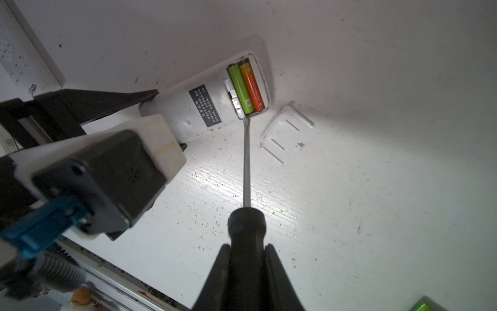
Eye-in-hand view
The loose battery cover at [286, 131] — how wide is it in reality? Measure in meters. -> Maybe 0.049 m.
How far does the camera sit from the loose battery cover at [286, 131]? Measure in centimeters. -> I'd estimate 17.6 cm.
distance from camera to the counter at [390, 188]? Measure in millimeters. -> Roughly 167 mm.
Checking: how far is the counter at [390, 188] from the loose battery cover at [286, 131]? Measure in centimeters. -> Roughly 11.1 cm in a straight line.
